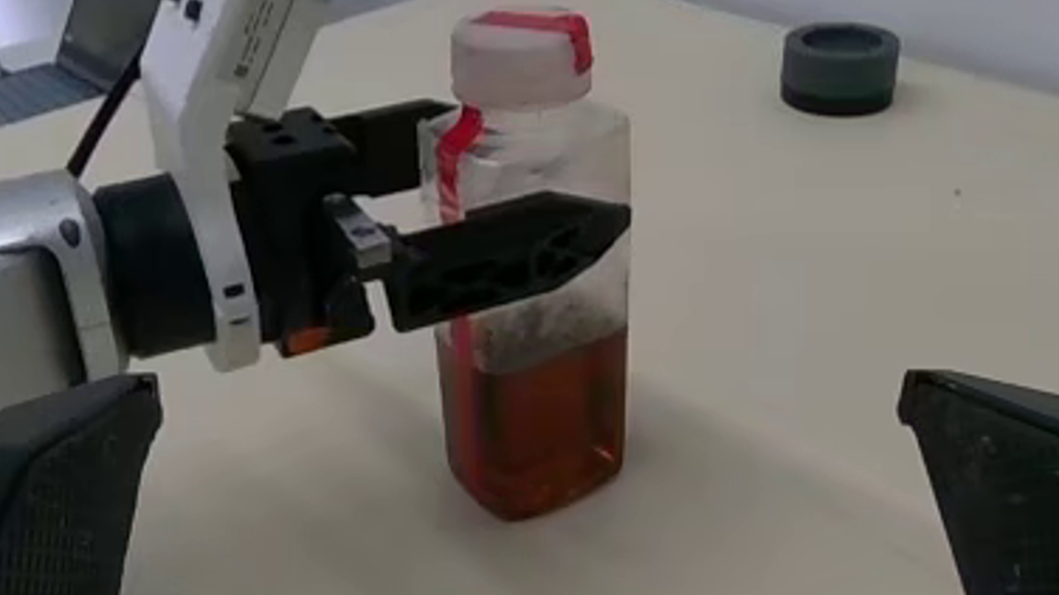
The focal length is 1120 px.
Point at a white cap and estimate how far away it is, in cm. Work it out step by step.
Position in the image: (519, 57)
Edge pixels: (451, 63), (592, 54)
Apparent span = sqrt((592 - 451)^2 + (63 - 54)^2) = 141 px
Physical span: about 3.8 cm
Distance from the camera = focal length * physical span / apparent span = 1120 * 3.8 / 141 = 30.2 cm
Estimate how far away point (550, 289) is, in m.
0.31
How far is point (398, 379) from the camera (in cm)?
43.4
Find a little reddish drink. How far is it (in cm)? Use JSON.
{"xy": [536, 367], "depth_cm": 33.6}
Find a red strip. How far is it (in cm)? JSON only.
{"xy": [575, 23], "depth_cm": 29.8}
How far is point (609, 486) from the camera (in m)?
0.38
